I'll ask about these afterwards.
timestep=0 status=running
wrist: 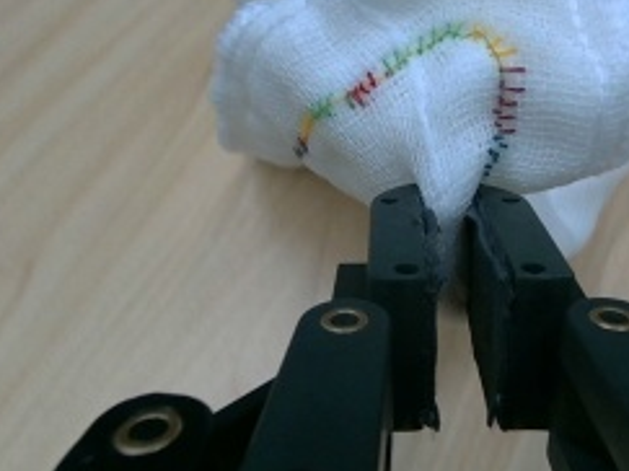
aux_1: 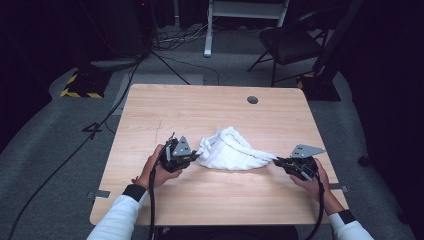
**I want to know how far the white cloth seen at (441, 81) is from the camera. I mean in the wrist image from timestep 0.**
11.5 cm

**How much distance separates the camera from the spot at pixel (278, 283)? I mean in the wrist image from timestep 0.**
19.0 cm

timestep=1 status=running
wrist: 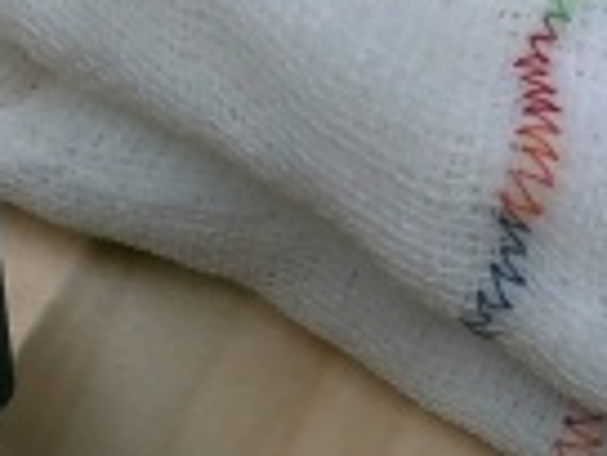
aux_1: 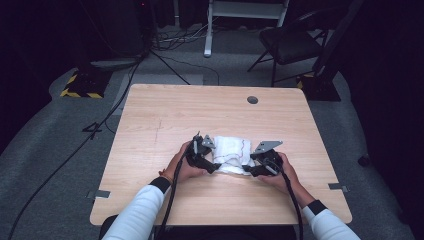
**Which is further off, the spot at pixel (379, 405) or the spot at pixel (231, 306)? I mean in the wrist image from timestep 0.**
The spot at pixel (231, 306)

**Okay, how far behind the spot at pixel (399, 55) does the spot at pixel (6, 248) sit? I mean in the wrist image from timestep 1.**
2.3 cm

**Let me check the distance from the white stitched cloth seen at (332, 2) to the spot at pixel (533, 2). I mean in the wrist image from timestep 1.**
1.7 cm

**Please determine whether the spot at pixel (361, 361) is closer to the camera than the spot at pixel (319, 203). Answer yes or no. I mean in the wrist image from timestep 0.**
Yes

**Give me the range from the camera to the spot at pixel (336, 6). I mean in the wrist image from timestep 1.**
8.0 cm

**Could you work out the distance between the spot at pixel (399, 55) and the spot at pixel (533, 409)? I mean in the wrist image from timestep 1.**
4.1 cm

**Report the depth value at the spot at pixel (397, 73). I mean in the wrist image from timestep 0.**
11.9 cm

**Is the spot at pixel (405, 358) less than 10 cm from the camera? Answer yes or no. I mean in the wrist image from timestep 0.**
Yes

